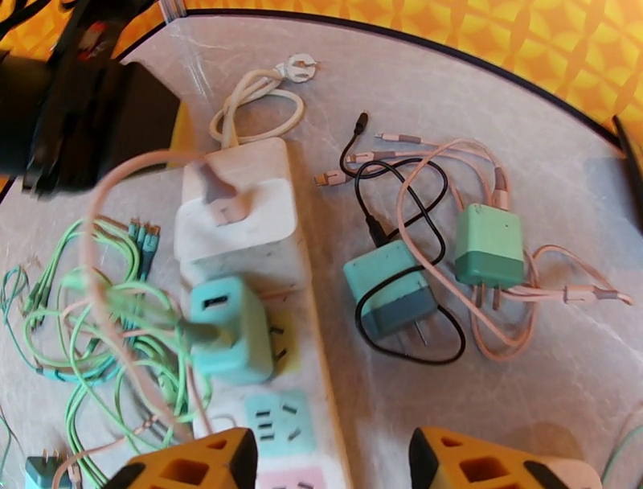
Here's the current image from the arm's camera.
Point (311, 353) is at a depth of 168 millimetres.
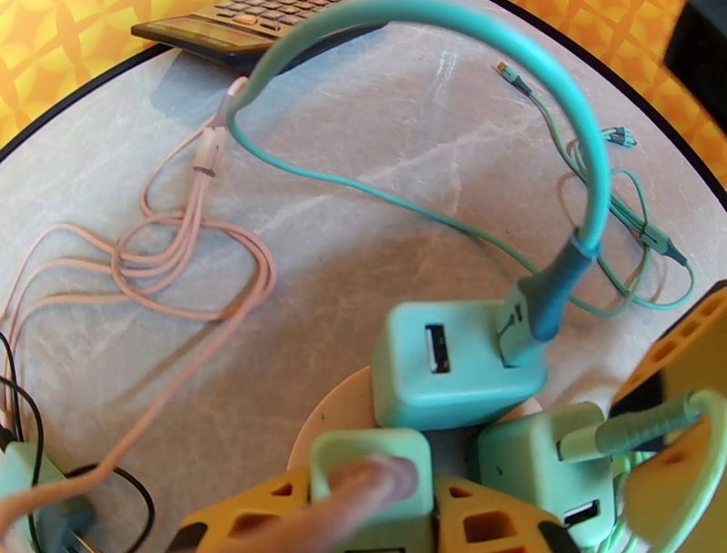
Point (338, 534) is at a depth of 62 millimetres.
